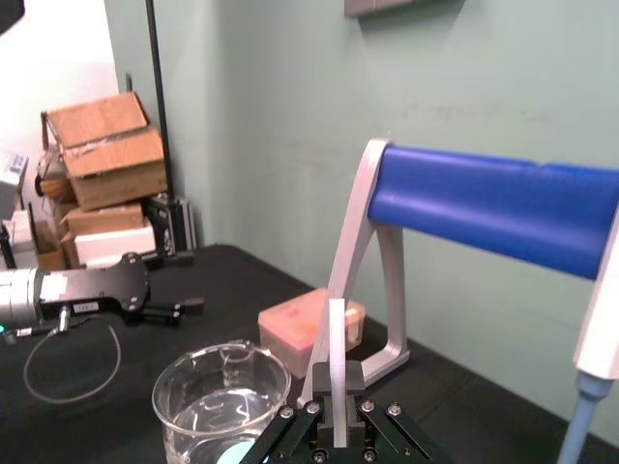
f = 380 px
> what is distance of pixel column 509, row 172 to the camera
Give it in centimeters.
26.9
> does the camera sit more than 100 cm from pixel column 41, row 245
Yes.
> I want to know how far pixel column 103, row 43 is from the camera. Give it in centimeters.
216.9
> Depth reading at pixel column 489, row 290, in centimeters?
70.9
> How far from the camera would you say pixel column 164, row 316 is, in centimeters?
38.1
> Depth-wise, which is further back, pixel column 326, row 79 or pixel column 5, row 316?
pixel column 326, row 79
